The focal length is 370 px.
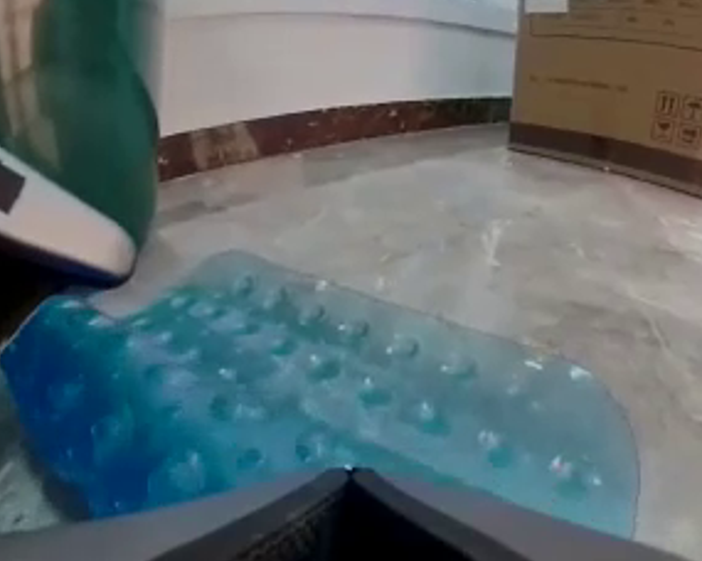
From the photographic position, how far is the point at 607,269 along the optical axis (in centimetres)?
33.6

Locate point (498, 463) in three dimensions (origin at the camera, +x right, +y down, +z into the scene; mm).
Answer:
(76, 94, 171)

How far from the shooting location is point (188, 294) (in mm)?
336

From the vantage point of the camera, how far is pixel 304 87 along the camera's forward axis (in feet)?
2.762

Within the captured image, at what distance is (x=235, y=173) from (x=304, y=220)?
34.0 centimetres

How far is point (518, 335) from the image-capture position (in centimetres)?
25.9

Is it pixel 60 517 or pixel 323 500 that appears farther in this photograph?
pixel 60 517

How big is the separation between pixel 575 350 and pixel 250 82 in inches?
32.25

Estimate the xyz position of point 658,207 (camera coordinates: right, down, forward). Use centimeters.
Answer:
(49.7, -12.1, 49.4)

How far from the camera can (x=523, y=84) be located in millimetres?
749

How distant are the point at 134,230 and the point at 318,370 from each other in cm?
30.2

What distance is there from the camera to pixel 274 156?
857mm

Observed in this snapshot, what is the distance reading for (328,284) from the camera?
0.335 m

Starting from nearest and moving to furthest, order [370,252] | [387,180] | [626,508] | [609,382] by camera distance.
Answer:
[626,508]
[609,382]
[370,252]
[387,180]

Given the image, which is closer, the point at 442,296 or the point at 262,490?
the point at 262,490

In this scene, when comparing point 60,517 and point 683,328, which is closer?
point 60,517

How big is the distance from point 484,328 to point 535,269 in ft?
0.394

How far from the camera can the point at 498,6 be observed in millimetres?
1072

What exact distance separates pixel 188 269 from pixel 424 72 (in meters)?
0.962

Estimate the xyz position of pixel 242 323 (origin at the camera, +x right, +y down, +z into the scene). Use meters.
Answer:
(-0.087, 0.034, 0.291)

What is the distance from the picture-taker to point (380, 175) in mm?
660

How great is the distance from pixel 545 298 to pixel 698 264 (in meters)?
0.241

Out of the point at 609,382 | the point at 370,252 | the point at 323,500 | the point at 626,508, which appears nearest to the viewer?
the point at 323,500
